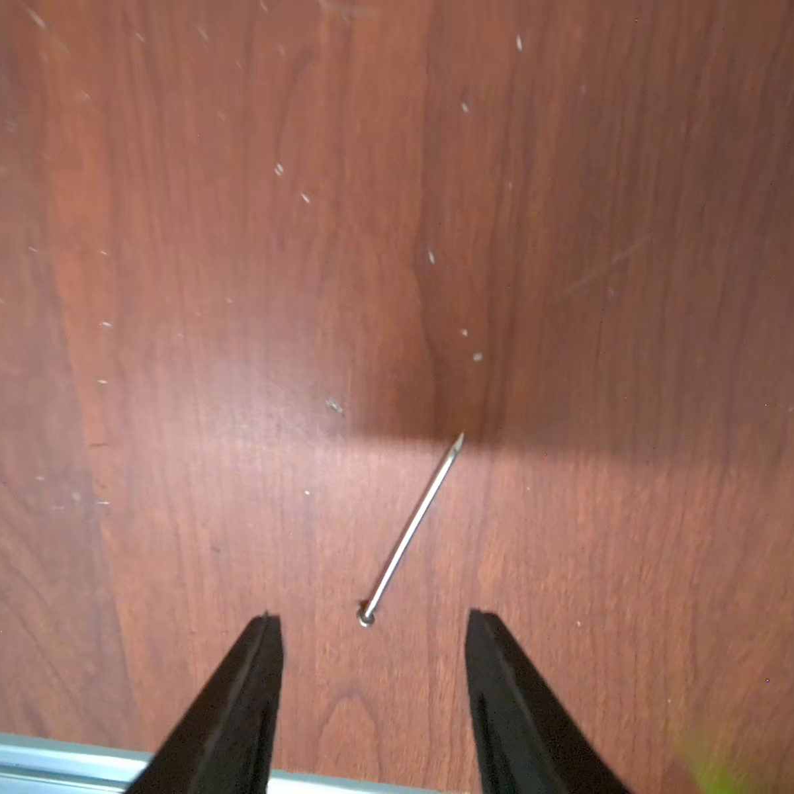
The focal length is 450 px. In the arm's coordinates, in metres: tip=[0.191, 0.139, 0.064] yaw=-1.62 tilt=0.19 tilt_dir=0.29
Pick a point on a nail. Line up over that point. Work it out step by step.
Nail: pixel (454, 450)
Where the gripper would land: (391, 497)
Error right in the picture ≈ 0.020 m
Error up in the picture ≈ 0.017 m
Picture right, in the arm's axes = (cos(yaw), sin(yaw)) = (cos(-1.62), sin(-1.62)) = (-0.049, -0.999)
Picture up, in the arm's axes = (-sin(yaw), cos(yaw)) = (0.999, -0.049)
Move = error right · picture right + error up · picture up = 0.020 · (-0.049, -0.999) + 0.017 · (0.999, -0.049) = (0.016, -0.021) m
Goal = tip + move = (0.191, 0.139) + (0.016, -0.021) = (0.207, 0.118) m
Length of the move = √(0.016² + (-0.021)²) = 0.026 m
Lined up before moving (within 0.02 m)? 0.026 ≥ 0.02, so no
